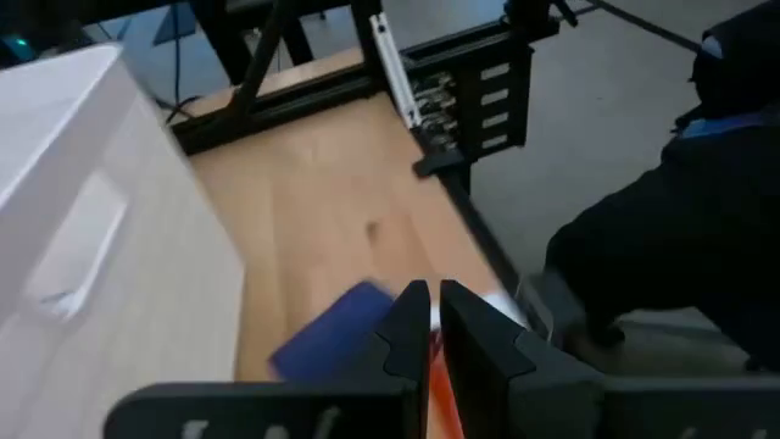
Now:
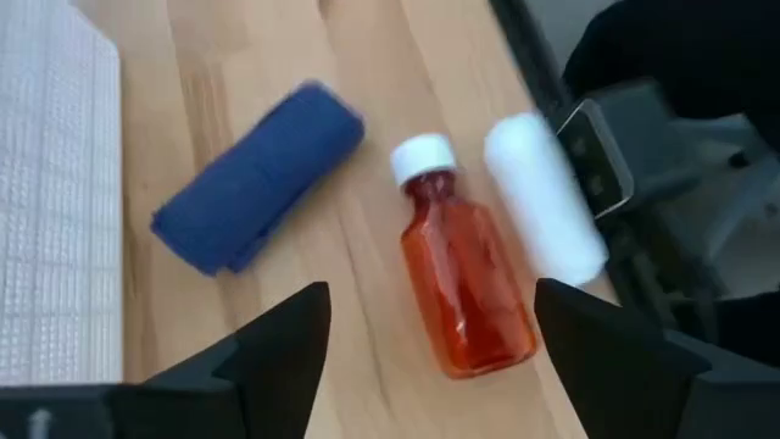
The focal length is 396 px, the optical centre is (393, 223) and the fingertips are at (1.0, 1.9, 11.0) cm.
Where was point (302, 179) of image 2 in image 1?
[362, 330]
